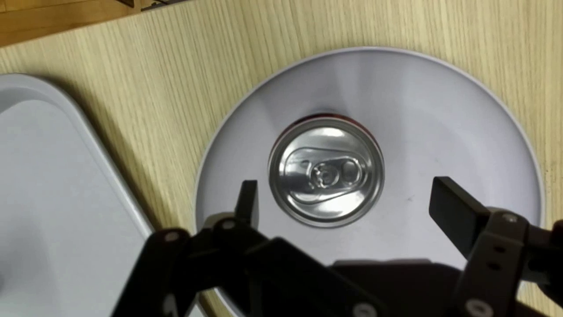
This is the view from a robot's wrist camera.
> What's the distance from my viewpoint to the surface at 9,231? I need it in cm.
Looks like 29.1cm.
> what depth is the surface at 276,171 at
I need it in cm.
That's 15.4cm.
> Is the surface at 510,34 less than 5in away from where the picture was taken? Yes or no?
no
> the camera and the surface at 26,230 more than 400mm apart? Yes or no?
no
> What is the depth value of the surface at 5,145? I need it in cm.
It's about 27.4cm away.
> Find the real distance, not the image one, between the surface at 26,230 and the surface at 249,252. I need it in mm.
Around 299mm, point to point.
